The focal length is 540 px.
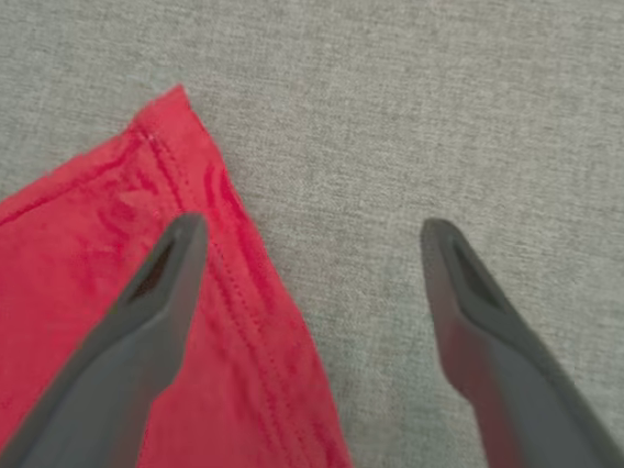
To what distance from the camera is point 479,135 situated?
16.2 cm

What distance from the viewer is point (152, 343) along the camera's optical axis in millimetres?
80

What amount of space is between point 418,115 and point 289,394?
8.9 cm

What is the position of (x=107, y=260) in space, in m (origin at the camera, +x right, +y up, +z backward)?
(-0.060, -0.008, -0.158)

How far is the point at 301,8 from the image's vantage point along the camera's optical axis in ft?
0.55

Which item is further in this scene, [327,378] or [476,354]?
[327,378]

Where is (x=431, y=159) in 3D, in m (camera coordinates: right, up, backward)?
(0.035, 0.022, -0.162)

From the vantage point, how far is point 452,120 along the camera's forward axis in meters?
0.16

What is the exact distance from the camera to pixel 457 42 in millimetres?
166

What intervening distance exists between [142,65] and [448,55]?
97mm

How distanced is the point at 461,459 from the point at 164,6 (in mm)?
163

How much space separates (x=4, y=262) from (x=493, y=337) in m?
0.14

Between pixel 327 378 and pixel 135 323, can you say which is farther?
pixel 327 378

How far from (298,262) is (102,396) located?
0.305 feet

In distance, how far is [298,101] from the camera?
164 mm

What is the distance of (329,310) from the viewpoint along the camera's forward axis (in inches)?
6.20

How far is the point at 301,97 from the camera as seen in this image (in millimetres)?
165

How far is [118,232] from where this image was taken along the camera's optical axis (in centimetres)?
15.9

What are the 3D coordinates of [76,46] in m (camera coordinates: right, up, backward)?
(-0.077, 0.061, -0.169)

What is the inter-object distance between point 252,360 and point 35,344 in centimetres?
6.4

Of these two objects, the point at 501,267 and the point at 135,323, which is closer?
the point at 135,323
